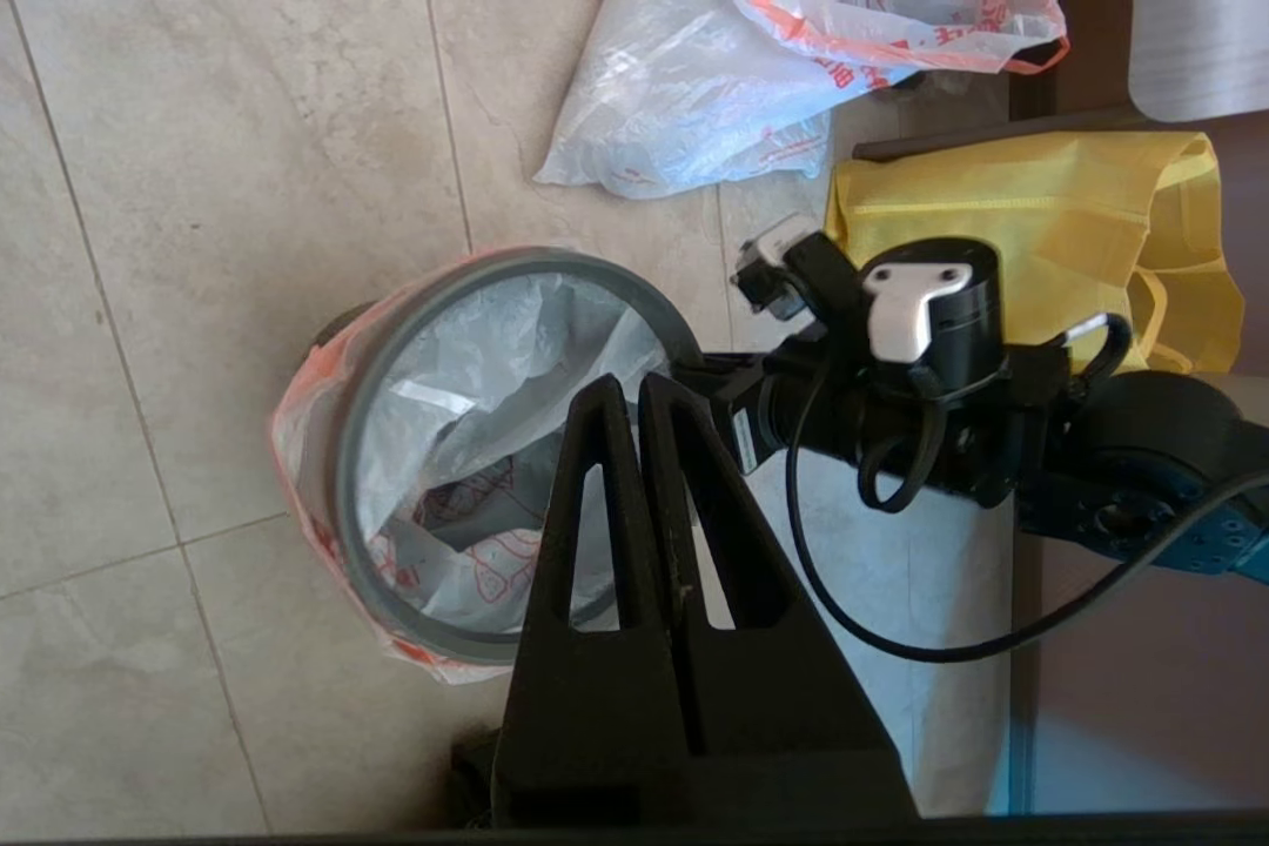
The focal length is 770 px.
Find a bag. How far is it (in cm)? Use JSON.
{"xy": [837, 37], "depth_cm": 68.9}
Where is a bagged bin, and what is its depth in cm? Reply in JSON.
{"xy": [420, 415], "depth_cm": 43.2}
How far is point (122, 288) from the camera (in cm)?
58.7
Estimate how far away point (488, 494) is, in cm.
57.2
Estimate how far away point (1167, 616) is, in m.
1.072
